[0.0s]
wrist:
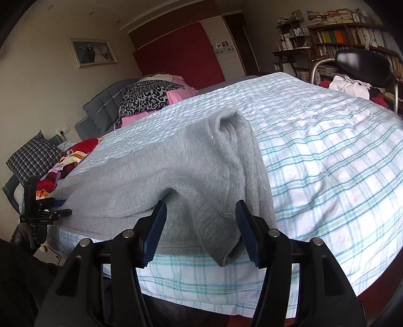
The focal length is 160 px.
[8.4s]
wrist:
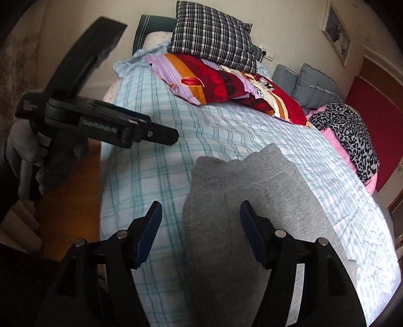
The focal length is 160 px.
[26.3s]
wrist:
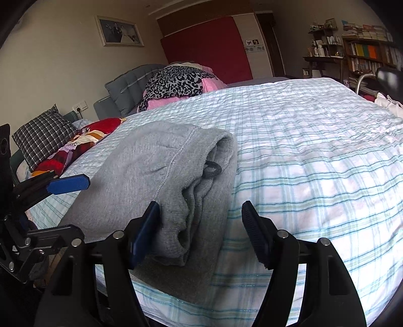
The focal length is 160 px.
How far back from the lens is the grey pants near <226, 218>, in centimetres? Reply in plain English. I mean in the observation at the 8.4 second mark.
The camera's distance to the grey pants near <226, 218> comes out to 12.5 cm.

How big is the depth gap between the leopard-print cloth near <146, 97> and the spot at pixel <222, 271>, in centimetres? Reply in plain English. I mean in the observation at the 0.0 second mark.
The leopard-print cloth near <146, 97> sits deeper in the scene than the spot at pixel <222, 271>, by 106.8 cm.

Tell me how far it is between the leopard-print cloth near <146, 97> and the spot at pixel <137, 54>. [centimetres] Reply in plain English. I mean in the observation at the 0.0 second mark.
Straight-line distance, the leopard-print cloth near <146, 97> to the spot at pixel <137, 54>: 305.1 cm.

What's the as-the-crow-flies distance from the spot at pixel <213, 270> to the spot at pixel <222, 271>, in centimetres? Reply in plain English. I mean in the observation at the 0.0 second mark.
Going straight from the spot at pixel <213, 270> to the spot at pixel <222, 271> covers 0.9 cm.

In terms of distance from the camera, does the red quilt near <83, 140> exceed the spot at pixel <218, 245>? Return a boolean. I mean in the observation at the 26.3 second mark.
true

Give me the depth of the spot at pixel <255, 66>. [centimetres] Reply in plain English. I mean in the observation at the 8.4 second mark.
The z-distance from the camera to the spot at pixel <255, 66> is 64.8 cm.

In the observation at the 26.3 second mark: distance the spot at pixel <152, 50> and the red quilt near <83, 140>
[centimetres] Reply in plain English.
A straight line from the spot at pixel <152, 50> to the red quilt near <83, 140> would be 298.8 cm long.

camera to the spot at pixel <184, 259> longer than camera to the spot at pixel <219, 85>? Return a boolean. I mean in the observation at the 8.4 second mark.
false

